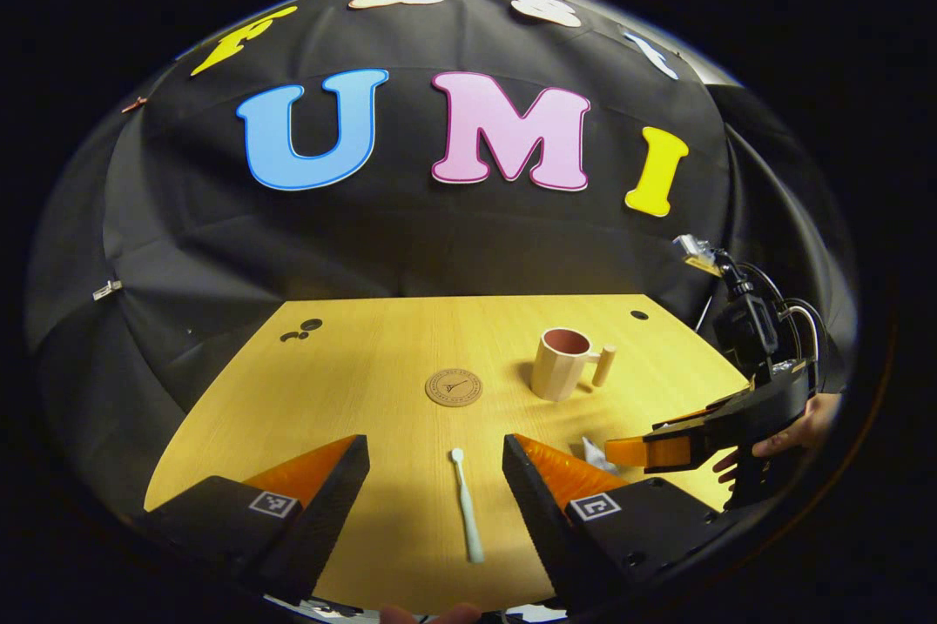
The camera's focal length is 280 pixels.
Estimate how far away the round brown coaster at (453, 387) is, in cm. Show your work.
True size ≈ 9.0 cm
Edges: (425, 388), (482, 388)
Size in the image = 482 - 425 = 57 px
Depth = focal length × true size / size in the image = 280 × 9.0 / 57 = 44.2 cm
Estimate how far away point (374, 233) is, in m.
0.589
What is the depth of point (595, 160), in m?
0.477
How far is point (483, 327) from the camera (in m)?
0.591
